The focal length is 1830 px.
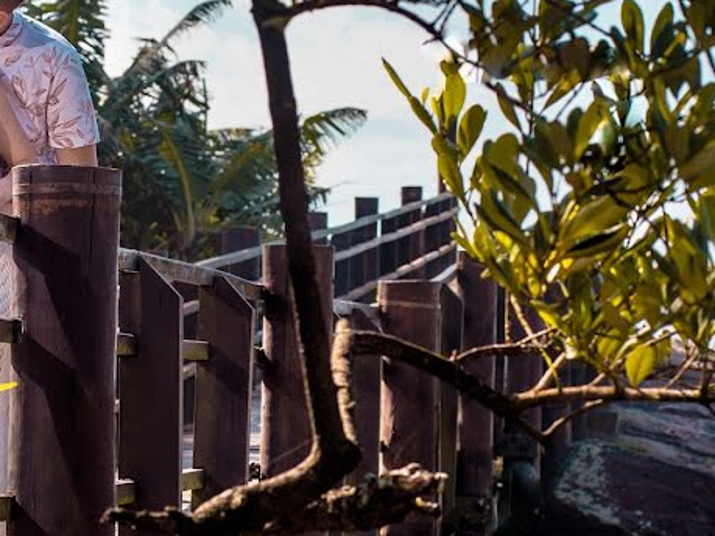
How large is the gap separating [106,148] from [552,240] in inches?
718

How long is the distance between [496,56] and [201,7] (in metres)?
19.7

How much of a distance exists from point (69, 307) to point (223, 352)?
149cm

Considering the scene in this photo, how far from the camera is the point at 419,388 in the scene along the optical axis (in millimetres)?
7009

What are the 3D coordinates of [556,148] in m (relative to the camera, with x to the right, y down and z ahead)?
(0.19, -0.12, 1.79)

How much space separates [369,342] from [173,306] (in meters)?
2.12

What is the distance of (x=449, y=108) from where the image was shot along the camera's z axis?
2.08 meters

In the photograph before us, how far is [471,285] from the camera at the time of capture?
8873 mm

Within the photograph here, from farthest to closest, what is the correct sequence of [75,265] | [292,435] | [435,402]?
[435,402], [292,435], [75,265]

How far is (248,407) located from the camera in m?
5.14

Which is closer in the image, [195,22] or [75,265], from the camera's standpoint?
[75,265]

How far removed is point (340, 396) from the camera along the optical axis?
210 centimetres

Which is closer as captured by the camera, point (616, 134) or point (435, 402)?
point (616, 134)

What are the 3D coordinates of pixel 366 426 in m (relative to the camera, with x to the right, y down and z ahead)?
(0.03, 0.57, 6.56)

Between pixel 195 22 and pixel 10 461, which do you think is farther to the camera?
pixel 195 22

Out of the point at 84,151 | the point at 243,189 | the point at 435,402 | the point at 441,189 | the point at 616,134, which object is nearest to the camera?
the point at 616,134

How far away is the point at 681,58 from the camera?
1944 millimetres

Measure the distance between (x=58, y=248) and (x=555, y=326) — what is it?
1.70 metres

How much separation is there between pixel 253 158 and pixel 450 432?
12274 millimetres

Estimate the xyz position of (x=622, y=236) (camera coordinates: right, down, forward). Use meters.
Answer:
(0.27, -0.03, 1.88)

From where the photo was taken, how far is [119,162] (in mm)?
20591

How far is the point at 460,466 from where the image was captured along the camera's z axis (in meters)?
8.58

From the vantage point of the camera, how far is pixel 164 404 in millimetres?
4306
